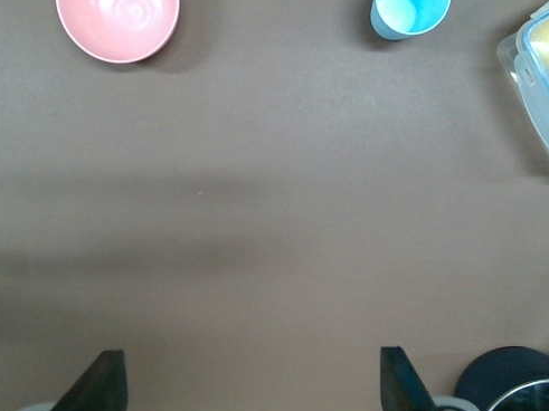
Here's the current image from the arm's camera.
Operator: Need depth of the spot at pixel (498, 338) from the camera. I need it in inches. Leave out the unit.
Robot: 22.8
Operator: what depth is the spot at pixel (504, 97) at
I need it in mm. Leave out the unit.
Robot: 522
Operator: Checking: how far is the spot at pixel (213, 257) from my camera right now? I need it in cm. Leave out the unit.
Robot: 57.0
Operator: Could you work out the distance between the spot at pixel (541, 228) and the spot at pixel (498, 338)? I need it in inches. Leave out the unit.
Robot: 6.3
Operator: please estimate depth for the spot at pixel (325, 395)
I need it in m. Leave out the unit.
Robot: 0.602
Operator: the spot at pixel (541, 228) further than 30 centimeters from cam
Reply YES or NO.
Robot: YES
